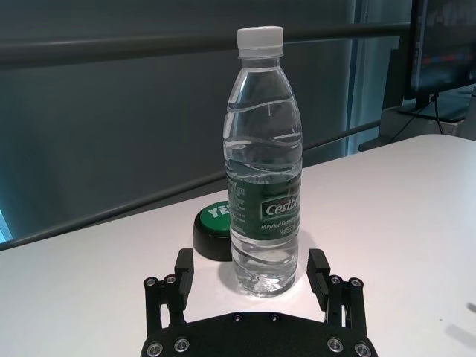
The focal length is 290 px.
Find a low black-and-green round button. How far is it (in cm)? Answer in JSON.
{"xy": [212, 243], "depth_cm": 31.6}
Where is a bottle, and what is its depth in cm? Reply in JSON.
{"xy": [262, 130], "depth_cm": 20.7}
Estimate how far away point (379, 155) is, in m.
0.56
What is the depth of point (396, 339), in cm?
22.5
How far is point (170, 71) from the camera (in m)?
0.79
